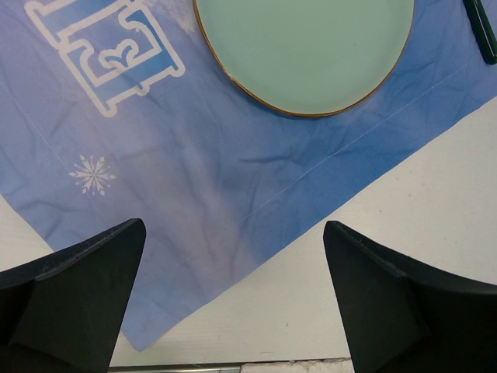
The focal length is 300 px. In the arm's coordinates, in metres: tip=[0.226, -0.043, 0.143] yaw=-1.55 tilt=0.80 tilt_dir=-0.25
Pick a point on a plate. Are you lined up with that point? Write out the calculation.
Plate: at (307, 57)
Where the gripper would land, going straight down: (202, 194)
Gap right in the image: about 0.095 m
Gap up in the image: about 0.121 m
Image right, in the arm's axes = (cos(yaw), sin(yaw)) = (cos(-1.55), sin(-1.55)) = (0.021, -1.000)
Image up, in the arm's axes = (-sin(yaw), cos(yaw)) = (1.000, 0.021)
Move = gap right * image right + gap up * image up = 0.095 * (0.021, -1.000) + 0.121 * (1.000, 0.021) = (0.123, -0.092) m
Target = tip + move = (0.226, -0.043) + (0.123, -0.092) = (0.349, -0.135) m
Length of the move = sqrt(0.123^2 + (-0.092)^2) = 0.154 m
Lined up (within 0.02 m)? 0.154 >= 0.02, so no
